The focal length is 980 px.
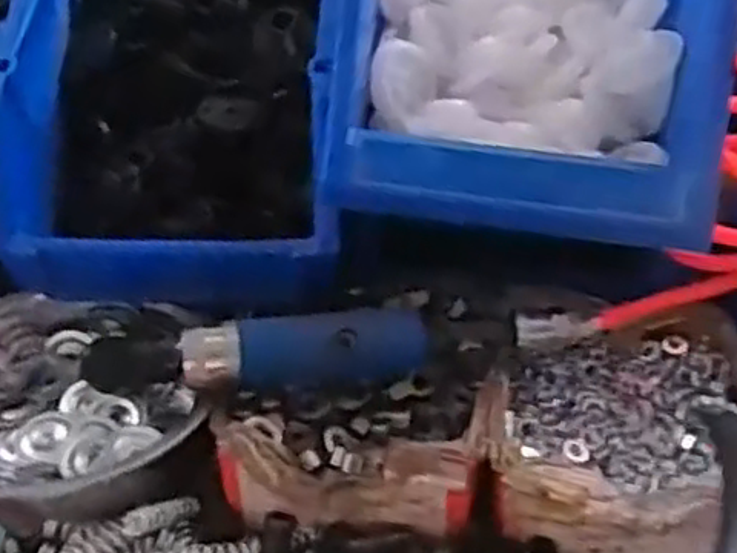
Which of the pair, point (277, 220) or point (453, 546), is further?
point (277, 220)

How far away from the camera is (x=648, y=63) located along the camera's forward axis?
22.29 inches

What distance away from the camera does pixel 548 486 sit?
466mm

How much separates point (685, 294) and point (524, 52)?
16.6 centimetres

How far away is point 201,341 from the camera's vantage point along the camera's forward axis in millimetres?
497

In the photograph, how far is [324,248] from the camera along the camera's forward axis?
1.784ft

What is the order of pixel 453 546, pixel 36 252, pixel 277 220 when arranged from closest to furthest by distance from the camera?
pixel 453 546 < pixel 36 252 < pixel 277 220

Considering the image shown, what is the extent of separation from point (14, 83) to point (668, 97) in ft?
1.217

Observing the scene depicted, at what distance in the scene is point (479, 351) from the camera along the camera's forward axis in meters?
0.529

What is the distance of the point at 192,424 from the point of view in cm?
49.4

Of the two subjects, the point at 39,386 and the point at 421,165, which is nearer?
the point at 421,165

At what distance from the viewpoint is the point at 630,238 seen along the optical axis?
1.640 ft

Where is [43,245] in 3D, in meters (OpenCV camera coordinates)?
(-0.185, -0.018, 0.554)

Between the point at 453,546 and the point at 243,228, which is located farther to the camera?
the point at 243,228

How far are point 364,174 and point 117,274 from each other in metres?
0.167

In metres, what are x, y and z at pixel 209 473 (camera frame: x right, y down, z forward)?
(-0.084, 0.105, 0.518)

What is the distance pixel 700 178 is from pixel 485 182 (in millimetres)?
106

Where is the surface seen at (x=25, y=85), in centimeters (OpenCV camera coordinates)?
(-19.8, -11.0, 56.2)

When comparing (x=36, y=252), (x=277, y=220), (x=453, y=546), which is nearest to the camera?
(x=453, y=546)

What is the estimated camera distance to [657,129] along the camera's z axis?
0.576 meters

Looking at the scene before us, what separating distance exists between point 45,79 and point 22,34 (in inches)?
1.34

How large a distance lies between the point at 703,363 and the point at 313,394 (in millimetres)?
229

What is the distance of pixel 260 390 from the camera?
531mm
